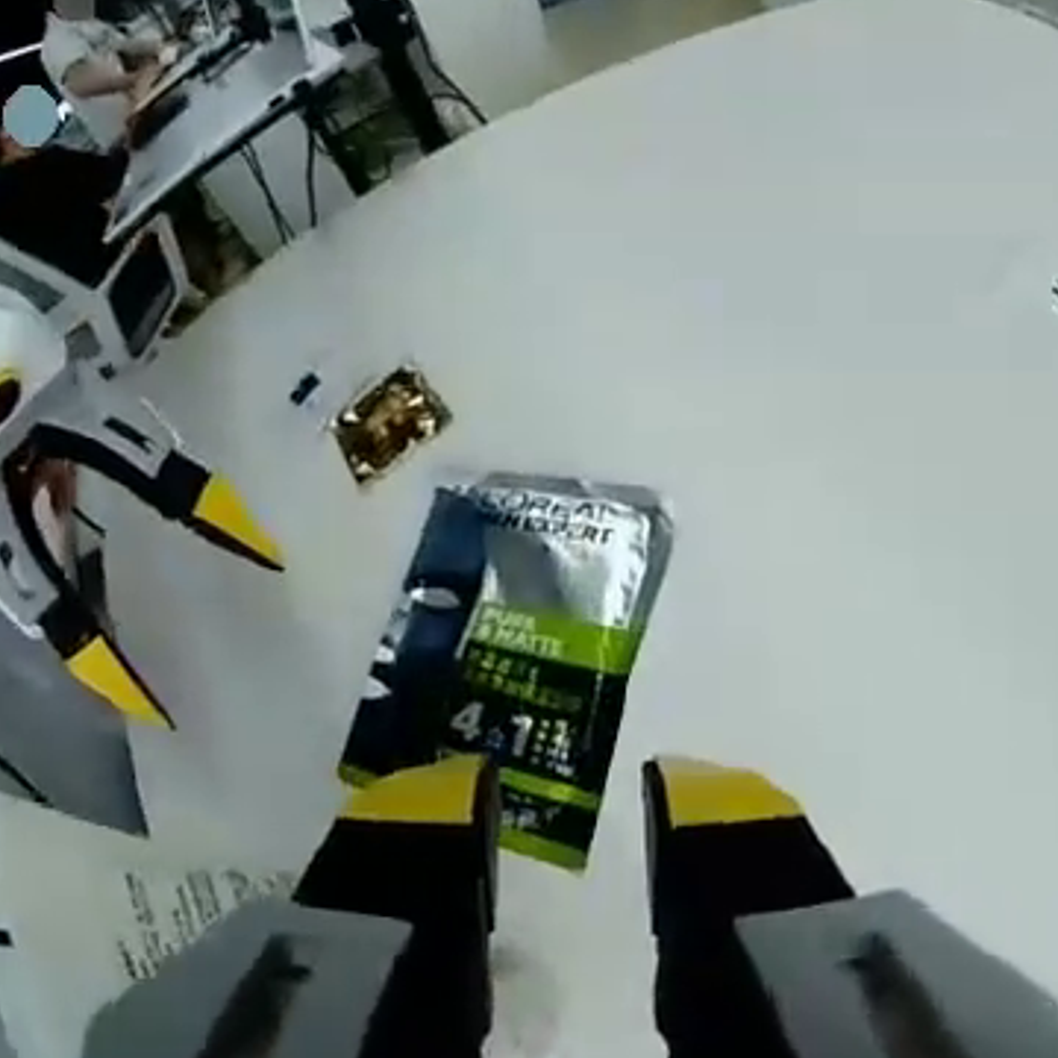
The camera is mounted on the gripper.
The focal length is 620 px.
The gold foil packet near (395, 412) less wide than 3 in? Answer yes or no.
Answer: yes
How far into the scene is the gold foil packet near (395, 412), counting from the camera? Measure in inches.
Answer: 13.3 in
